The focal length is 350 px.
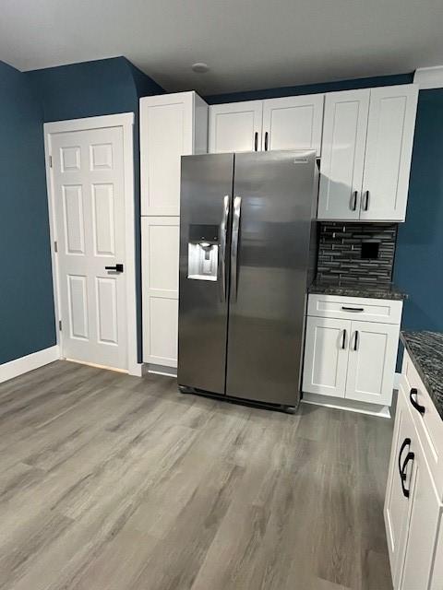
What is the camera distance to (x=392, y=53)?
2.51 metres

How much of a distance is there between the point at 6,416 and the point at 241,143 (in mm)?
2755

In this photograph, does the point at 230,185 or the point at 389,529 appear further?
the point at 230,185

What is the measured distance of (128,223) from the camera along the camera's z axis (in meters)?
3.03

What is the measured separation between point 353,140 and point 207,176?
115cm

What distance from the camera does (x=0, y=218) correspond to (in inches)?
115

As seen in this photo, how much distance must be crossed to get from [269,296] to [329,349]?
637 mm

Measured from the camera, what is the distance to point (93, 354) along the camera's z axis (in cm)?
343

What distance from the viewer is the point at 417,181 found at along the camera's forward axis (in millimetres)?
2844

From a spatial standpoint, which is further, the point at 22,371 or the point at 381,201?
the point at 22,371

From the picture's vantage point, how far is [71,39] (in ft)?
8.10

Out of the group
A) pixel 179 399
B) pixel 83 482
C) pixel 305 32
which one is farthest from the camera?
pixel 179 399

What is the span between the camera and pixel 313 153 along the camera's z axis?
89.7 inches

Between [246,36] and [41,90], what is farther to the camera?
[41,90]

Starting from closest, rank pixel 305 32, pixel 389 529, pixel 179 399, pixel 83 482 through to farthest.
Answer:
pixel 389 529 < pixel 83 482 < pixel 305 32 < pixel 179 399

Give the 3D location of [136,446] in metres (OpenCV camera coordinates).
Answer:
(-0.53, 0.94, 2.17)

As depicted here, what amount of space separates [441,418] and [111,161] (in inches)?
119

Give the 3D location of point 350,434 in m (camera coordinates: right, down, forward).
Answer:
(0.87, 0.95, 2.37)

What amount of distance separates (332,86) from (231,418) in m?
2.87

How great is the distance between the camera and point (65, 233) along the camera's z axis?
335cm

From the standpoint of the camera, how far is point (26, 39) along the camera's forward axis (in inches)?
97.6

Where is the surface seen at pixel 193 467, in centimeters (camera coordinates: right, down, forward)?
(-16, 99, 199)

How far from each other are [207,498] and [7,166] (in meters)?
2.97
